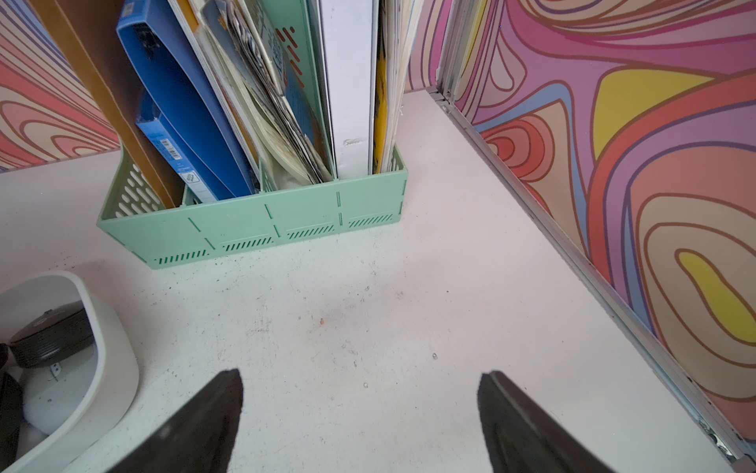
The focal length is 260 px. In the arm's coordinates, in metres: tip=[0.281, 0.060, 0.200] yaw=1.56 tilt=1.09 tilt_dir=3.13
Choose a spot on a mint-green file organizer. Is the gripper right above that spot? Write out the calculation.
Mint-green file organizer: pixel (195, 232)
Where the gripper would land: (365, 420)
Offset right in the image ≈ -0.195 m
Offset up in the image ≈ 0.164 m
Image right, in the arm's axes = (cos(yaw), sin(yaw)) = (cos(1.56), sin(1.56)) = (0.011, 1.000)
Image up, in the arm's axes = (-sin(yaw), cos(yaw)) = (-1.000, 0.011)
Move = offset right × image right + offset up × image up = -0.195 × (0.011, 1.000) + 0.164 × (-1.000, 0.011) = (-0.166, -0.193) m
Target = tip + move = (0.281, 0.060) + (-0.166, -0.193) = (0.115, -0.133) m
Distance to move = √((-0.166)² + (-0.193)²) = 0.255 m
Lined up (within 0.02 m)? 0.255 ≥ 0.02, so no
